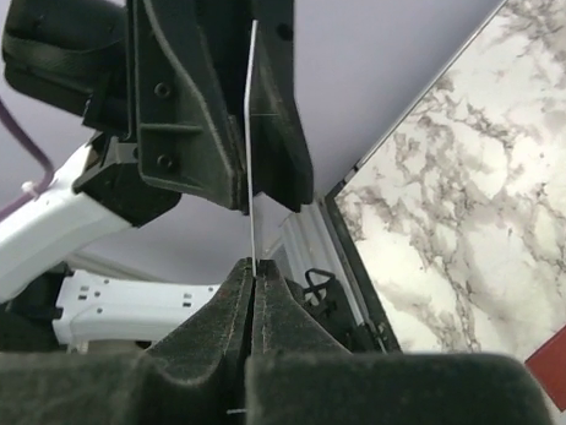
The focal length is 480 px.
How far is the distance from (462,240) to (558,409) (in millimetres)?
188

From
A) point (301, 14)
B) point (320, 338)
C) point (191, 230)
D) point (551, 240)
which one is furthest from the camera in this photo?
point (191, 230)

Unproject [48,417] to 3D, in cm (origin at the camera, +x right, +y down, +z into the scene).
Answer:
(-1.5, 1.3, 3.1)

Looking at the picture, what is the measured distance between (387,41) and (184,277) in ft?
1.734

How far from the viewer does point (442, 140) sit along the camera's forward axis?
59.8cm

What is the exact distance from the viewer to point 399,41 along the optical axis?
0.667 metres

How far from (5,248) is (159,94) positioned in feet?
0.838

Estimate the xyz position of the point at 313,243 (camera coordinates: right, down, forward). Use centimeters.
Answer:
(4.6, 4.7, 74.7)

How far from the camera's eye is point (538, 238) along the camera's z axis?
0.443 m

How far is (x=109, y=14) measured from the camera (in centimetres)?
26.6

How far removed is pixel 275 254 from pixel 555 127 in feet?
1.568

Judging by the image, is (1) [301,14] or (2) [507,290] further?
(1) [301,14]

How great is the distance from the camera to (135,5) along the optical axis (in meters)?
0.194

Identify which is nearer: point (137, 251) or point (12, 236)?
point (12, 236)

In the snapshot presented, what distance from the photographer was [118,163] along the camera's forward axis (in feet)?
1.008

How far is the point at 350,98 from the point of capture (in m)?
0.710

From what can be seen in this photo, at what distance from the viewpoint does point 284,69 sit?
0.181 meters

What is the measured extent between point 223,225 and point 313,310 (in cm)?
24.5

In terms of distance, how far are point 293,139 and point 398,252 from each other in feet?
1.490

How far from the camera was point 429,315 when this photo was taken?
0.513 meters

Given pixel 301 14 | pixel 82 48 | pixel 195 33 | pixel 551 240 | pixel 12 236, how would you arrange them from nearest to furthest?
pixel 195 33 → pixel 82 48 → pixel 12 236 → pixel 551 240 → pixel 301 14

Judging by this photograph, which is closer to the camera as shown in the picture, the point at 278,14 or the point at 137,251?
the point at 278,14

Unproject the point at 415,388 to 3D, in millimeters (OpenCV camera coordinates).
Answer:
(9, 12, 32)
